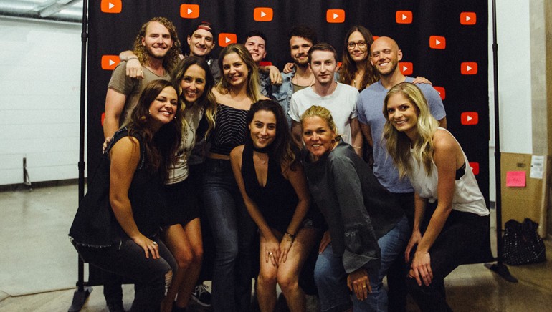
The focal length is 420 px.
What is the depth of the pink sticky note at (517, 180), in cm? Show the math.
Edges: (505, 179), (526, 179)
Actual size ≈ 18.6 cm
Size in the image = 526 - 505 = 21 px
Distance = focal length * actual size / size in the image = 420 * 18.6 / 21 = 372.0 cm
